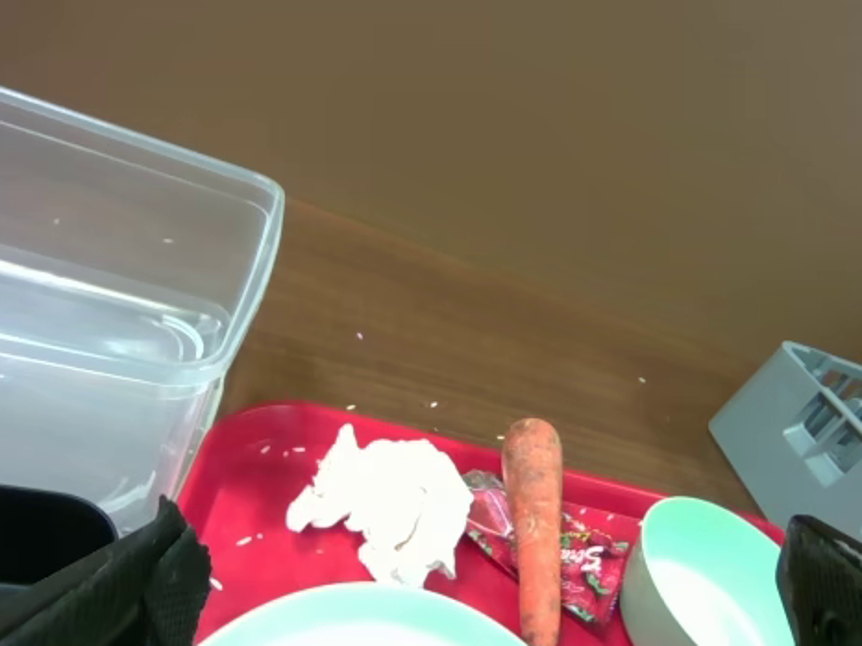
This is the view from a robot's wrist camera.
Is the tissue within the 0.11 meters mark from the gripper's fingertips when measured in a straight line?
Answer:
no
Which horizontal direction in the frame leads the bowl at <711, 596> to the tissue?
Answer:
left
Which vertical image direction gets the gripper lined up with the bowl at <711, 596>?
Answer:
down
